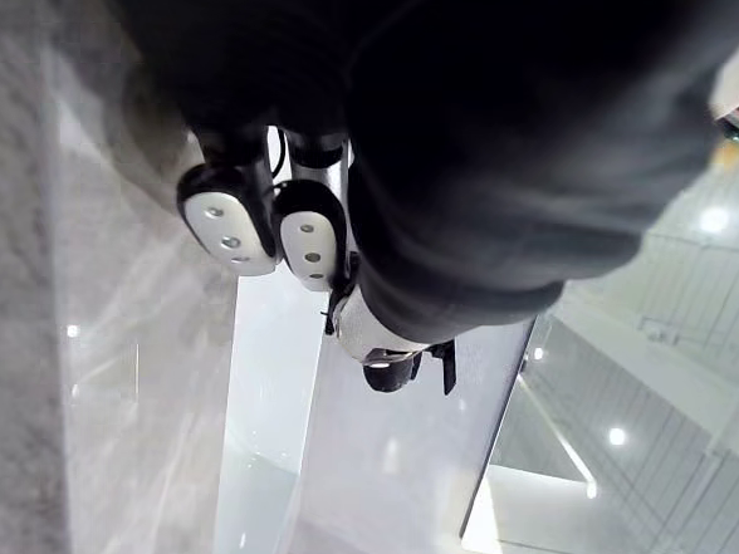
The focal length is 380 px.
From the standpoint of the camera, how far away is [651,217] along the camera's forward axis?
0.06 metres

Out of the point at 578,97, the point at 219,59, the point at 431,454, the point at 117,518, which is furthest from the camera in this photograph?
the point at 431,454

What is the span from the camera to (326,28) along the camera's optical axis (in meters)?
0.06

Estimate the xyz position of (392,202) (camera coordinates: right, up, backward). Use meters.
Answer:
(0.004, 0.013, -0.066)

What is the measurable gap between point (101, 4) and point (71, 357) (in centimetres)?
6.9

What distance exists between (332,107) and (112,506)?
4.56 inches

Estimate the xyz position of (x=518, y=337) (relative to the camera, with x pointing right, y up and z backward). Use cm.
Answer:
(26.2, -10.6, -65.2)

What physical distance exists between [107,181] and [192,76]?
1.19 inches

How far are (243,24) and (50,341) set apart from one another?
0.07 meters

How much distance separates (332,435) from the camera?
64.8 centimetres

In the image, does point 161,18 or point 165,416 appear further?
point 165,416

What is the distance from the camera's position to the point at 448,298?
0.08 meters

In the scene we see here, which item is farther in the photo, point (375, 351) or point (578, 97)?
point (375, 351)

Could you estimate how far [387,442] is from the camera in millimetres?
654

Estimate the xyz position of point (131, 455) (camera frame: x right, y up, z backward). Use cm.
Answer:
(-6.7, -5.0, -10.5)

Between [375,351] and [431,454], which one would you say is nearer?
[375,351]

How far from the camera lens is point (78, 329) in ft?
0.27

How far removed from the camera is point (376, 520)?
68.7 centimetres

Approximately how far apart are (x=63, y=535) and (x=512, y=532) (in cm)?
91.7

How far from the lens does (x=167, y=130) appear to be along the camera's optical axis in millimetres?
93

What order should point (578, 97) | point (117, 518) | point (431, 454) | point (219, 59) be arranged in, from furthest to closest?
point (431, 454), point (117, 518), point (219, 59), point (578, 97)

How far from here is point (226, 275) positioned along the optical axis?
137 millimetres
